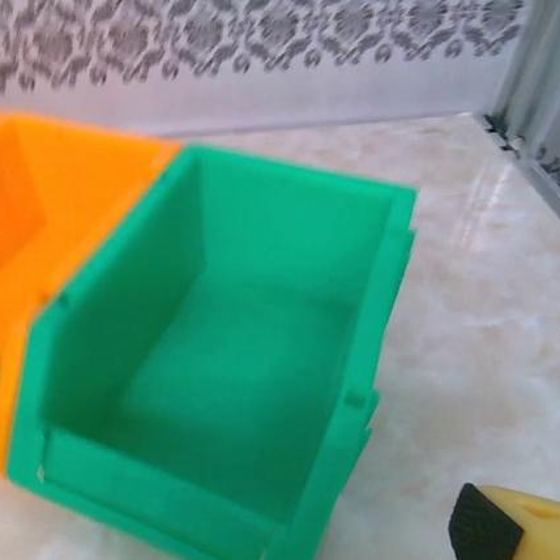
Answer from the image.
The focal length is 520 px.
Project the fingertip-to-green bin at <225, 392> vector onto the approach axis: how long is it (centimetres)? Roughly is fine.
15
